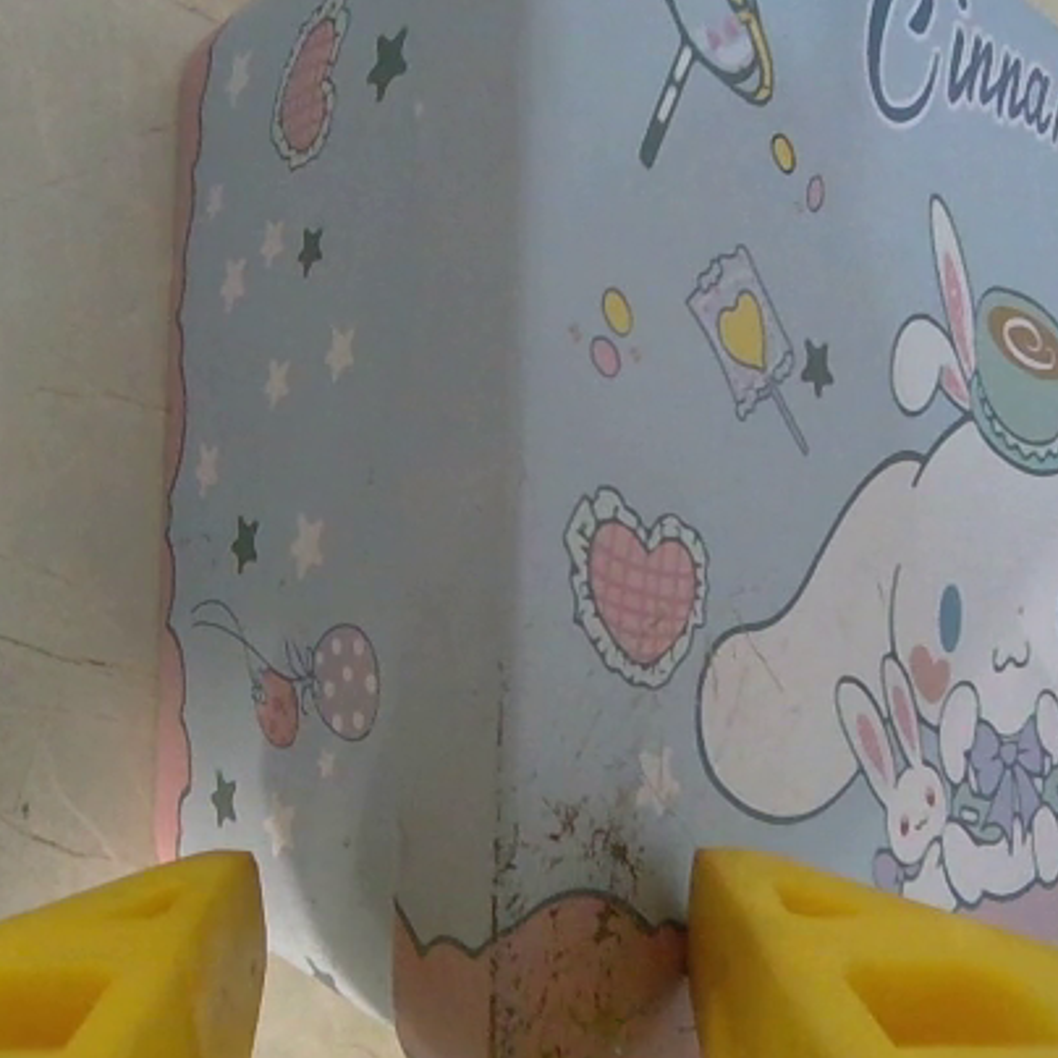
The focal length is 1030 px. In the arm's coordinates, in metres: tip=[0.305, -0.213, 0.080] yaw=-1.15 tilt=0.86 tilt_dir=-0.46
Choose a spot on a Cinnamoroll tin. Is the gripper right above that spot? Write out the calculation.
Cinnamoroll tin: at (504, 412)
Going straight down, the gripper lands at: (473, 908)
Gap right in the picture ≈ -0.005 m (measured parallel to the ground, though from here the point appears right of the landing spot)
Gap up in the picture ≈ 0.043 m
Picture right, in the arm's axes = (cos(yaw), sin(yaw)) = (cos(-1.15), sin(-1.15)) = (0.408, -0.913)
Picture up, in the arm's axes = (-sin(yaw), cos(yaw)) = (0.913, 0.408)
Move = gap right · picture right + gap up · picture up = -0.005 · (0.408, -0.913) + 0.043 · (0.913, 0.408) = (0.037, 0.022) m
Target = tip + move = (0.305, -0.213) + (0.037, 0.022) = (0.342, -0.191) m
Distance to move = √(0.037² + 0.022²) = 0.043 m
Lined up (within 0.02 m)? 0.043 ≥ 0.02, so no
